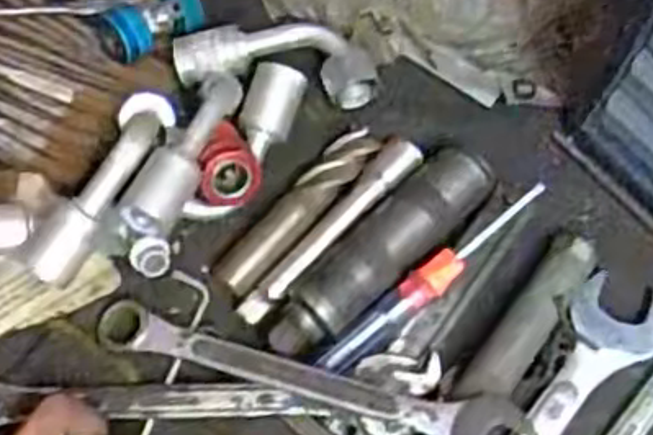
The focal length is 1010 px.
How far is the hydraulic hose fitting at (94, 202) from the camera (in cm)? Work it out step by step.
Endpoints: (168, 99), (34, 277)
Actual size ≈ 10.7 cm
Size in pixels = sqrt((168 - 34)^2 + (277 - 99)^2) = 223 px
Distance = focal length * actual size / size in pixels = 1010 * 10.7 / 223 = 48.5 cm
